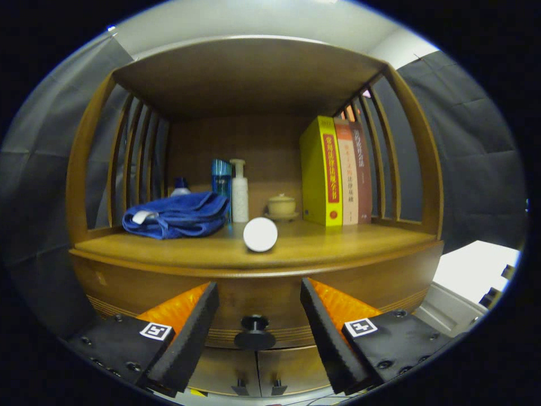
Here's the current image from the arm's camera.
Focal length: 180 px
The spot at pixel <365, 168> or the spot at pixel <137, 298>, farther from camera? The spot at pixel <365, 168>
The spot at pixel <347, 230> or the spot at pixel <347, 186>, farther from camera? The spot at pixel <347, 186>
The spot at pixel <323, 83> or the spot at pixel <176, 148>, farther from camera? The spot at pixel <176, 148>
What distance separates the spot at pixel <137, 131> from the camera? About 33.5 centimetres
